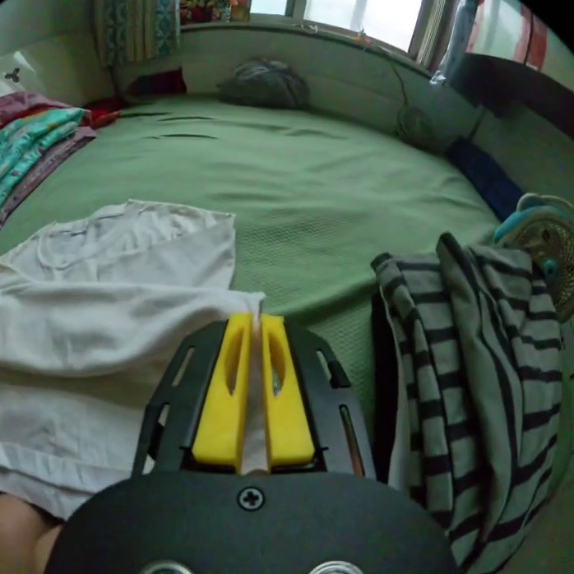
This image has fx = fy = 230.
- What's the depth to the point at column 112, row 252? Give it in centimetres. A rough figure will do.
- Depth: 28 centimetres.
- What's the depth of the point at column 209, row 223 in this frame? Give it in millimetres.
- Maybe 345 millimetres.
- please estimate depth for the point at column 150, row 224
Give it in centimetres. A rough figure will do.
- Close to 33 centimetres.
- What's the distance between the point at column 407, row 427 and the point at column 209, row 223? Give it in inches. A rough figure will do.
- Just about 14 inches.
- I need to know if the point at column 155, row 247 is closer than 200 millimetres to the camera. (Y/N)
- N
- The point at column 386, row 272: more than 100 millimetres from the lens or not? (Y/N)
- Y
